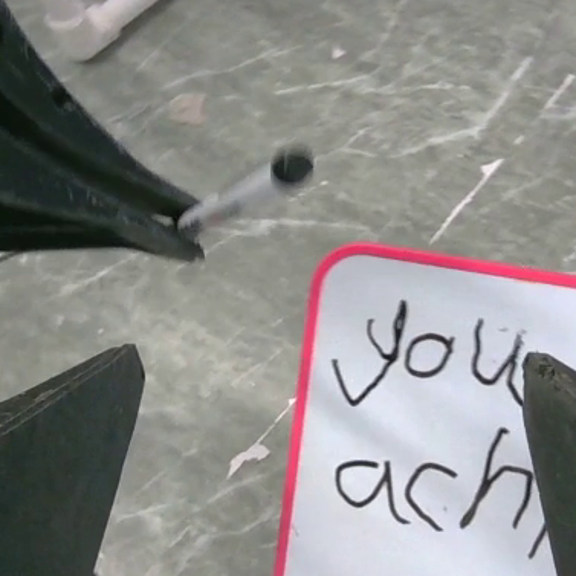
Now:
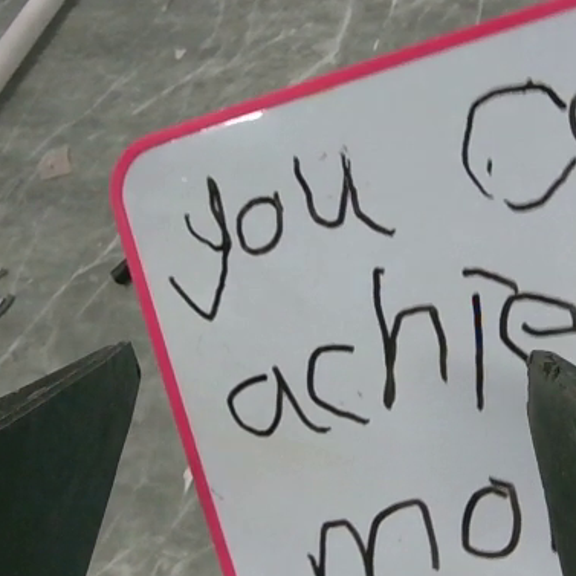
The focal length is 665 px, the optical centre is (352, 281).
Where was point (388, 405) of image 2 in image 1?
[462, 526]
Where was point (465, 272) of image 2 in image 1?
hidden
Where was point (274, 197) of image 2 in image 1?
[449, 340]
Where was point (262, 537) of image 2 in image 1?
[316, 574]
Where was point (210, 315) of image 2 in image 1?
[353, 401]
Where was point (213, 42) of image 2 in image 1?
[372, 57]
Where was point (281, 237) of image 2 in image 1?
[440, 372]
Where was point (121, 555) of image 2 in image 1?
[156, 507]
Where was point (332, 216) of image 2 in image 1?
[488, 375]
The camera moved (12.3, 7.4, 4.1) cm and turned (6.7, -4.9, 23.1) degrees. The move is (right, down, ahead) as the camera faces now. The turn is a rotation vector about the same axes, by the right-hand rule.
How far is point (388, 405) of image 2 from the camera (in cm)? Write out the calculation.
In image 1: (462, 526)
Lens distortion: small
With the camera's turn undone = (462, 526) rotated by (-6.7, 4.9, -23.1) degrees = (637, 543)
Parallax in x = 637 - 388 = 249 px
Pixels from centre = 637 - 352 = 285 px
Depth = (focal length × move right - pixels from centre × move ahead) / parallax = (665 × 12.3 - 285 × 4.1) / 249 = (8179.5 - 1168.5) / 249 = 7011 / 249 = 28.2 cm
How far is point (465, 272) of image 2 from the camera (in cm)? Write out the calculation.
In image 1: hidden, so can't triangulate
Estimated depth ≈ 26.6 cm
